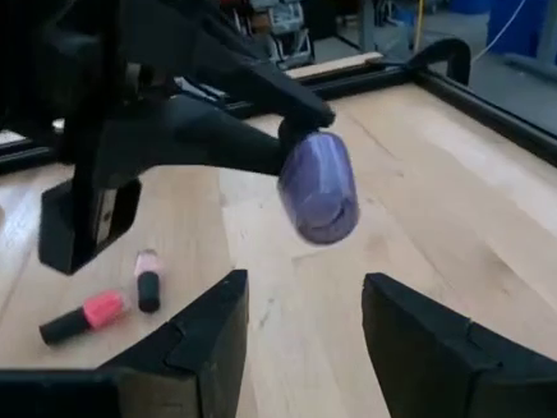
(1) Does the black cap at x=79, y=318 or the spot at pixel x=83, y=55 sit farther from the camera?
1. the spot at pixel x=83, y=55 2. the black cap at x=79, y=318
Solution: 2. the black cap at x=79, y=318
(2) Checking: how far is the spot at pixel x=422, y=407 from my camera right now?
1. 10.7 cm 2. 7.3 cm 3. 15.5 cm 4. 22.6 cm
Solution: 2. 7.3 cm
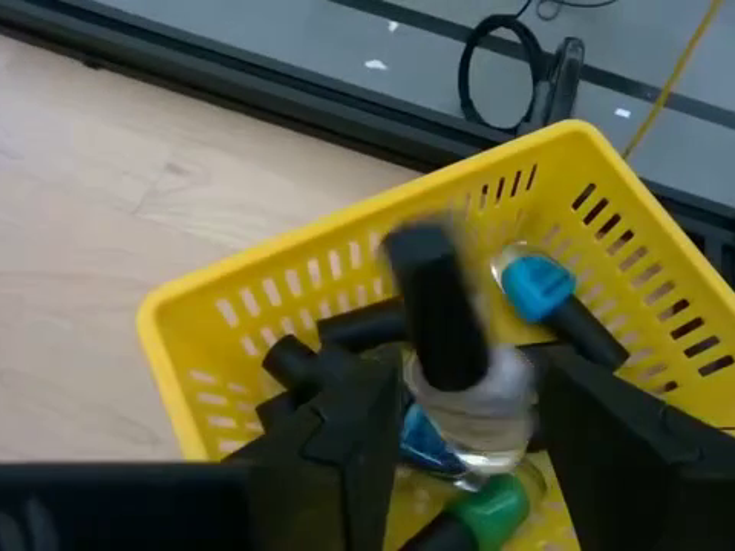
(3) Does the bin at x=662, y=345 or the spot at pixel x=271, y=205 sit farther from the camera?
1. the spot at pixel x=271, y=205 2. the bin at x=662, y=345
Solution: 1. the spot at pixel x=271, y=205
(4) Checking: how far is the blue cap at x=538, y=286 from my camera right now?
1. 39.1 cm 2. 18.1 cm 3. 8.4 cm
Solution: 2. 18.1 cm
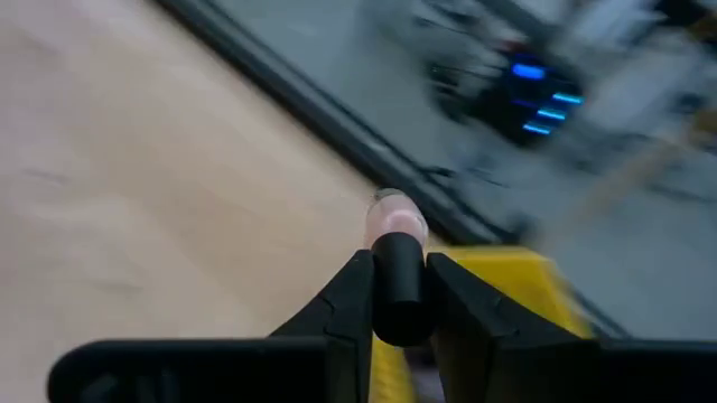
(5) Does the spot at pixel x=371, y=110 or the pale pink nail polish bottle at x=394, y=224 sit farther from the camera?
1. the spot at pixel x=371, y=110 2. the pale pink nail polish bottle at x=394, y=224
Solution: 1. the spot at pixel x=371, y=110
(6) Checking: how far is the spot at pixel x=214, y=217 from my camera right now?
1. 13.3 cm 2. 25.5 cm 3. 6.9 cm
Solution: 2. 25.5 cm
